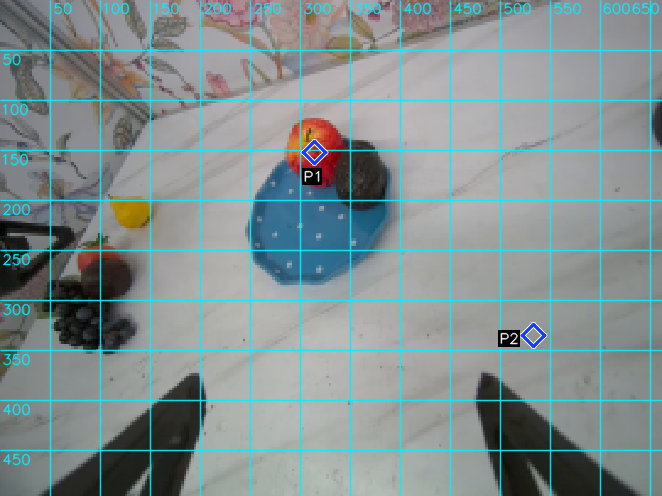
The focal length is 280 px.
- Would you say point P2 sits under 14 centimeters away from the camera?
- No.
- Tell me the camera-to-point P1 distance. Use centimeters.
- Point P1 is at a depth of 31.4 centimeters.
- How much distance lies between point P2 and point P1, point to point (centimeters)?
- Straight-line distance, point P2 to point P1: 26.5 centimeters.
